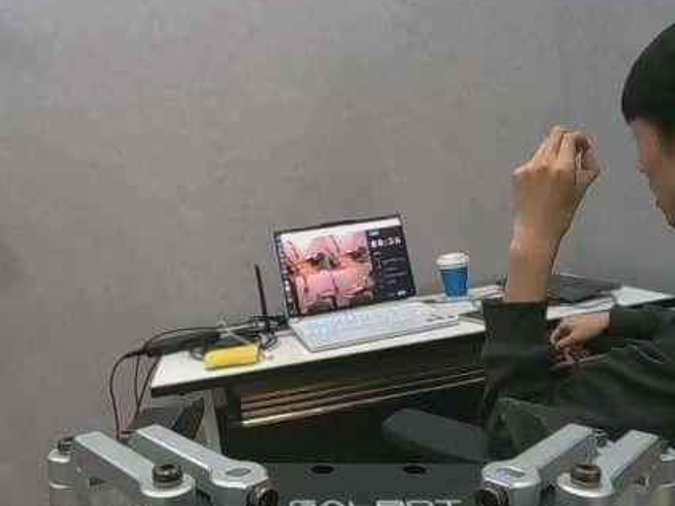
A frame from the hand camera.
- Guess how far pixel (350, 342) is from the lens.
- 137 cm
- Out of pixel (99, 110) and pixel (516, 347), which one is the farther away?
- Pixel (99, 110)
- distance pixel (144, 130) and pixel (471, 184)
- 95 cm
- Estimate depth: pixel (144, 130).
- 169 cm
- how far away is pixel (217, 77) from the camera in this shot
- 172 cm
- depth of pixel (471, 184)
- 187 cm
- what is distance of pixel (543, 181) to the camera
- 71 cm
